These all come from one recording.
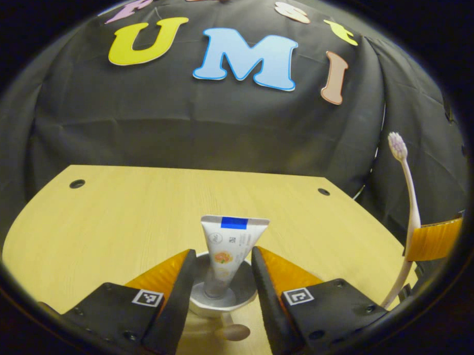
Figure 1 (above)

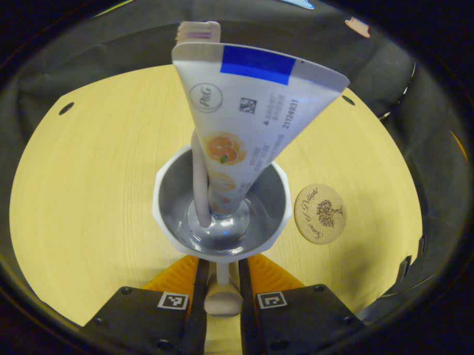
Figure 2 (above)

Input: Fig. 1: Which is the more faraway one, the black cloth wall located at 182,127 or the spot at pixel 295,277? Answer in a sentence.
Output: It's the black cloth wall located at 182,127.
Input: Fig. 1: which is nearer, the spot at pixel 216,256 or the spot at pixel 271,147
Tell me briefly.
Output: Closer: the spot at pixel 216,256
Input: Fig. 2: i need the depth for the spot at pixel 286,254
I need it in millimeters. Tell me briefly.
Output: 172 mm.
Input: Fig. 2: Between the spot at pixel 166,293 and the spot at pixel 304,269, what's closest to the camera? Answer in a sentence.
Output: It looks like the spot at pixel 166,293 is nearer.
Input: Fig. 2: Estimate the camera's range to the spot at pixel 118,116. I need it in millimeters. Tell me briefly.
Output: Looks like 215 mm.
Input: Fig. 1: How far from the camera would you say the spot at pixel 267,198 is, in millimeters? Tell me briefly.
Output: Roughly 496 mm from the viewpoint.
